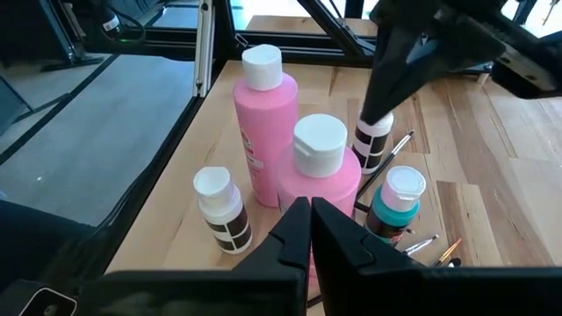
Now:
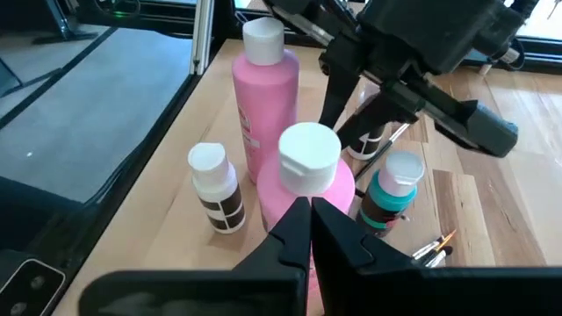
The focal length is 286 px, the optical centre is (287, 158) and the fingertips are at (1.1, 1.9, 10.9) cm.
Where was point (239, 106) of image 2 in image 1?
[241, 130]
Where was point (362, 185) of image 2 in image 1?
[366, 199]
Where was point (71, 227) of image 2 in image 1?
[83, 253]
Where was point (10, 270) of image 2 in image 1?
[25, 300]
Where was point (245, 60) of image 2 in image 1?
[245, 86]
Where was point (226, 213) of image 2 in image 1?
[232, 234]
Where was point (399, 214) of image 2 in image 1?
[404, 228]
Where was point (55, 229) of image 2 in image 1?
[68, 255]
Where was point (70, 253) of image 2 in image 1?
[81, 280]
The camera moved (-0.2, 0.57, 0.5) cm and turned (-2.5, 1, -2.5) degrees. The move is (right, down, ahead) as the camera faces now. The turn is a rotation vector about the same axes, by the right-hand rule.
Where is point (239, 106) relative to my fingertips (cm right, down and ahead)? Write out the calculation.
Same point in image 1: (241, 130)
Lens distortion: small
With the camera's turn undone = (241, 130) rotated by (2.5, -1, 2.5) degrees = (237, 115)
Parallax in y = 115 - 106 = 9 px, too small to triangulate
Estimated depth ≈ 22.6 cm
Right of the camera = (x - centre x) × depth / focal length = (239 - 287) × 22.6 / 286 = -3.8 cm
Down from the camera = (y - centre y) × depth / focal length = (106 - 158) × 22.6 / 286 = -4.1 cm
From the fingertips = (right, down, depth) - fingertips = (-3.8, -4.1, 22.6) - (1.1, 1.9, 10.9) = (-4.9, -6.0, 11.7) cm
Would closing now pinch that exact spot? no
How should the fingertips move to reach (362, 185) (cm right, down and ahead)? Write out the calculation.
Same point in image 1: (366, 199)
Lens distortion: small
With the camera's turn undone = (366, 199) rotated by (2.5, -1, 2.5) degrees = (359, 189)
Parallax in y = 189 - 185 = 4 px, too small to triangulate
Estimated depth ≈ 30.4 cm
Right of the camera = (x - centre x) × depth / focal length = (362 - 287) × 30.4 / 286 = 8.0 cm
Down from the camera = (y - centre y) × depth / focal length = (185 - 158) × 30.4 / 286 = 2.9 cm
From the fingertips = (right, down, depth) - fingertips = (8.0, 2.9, 30.4) - (1.1, 1.9, 10.9) = (6.9, 1.0, 19.5) cm
Would closing now pinch that exact spot? no
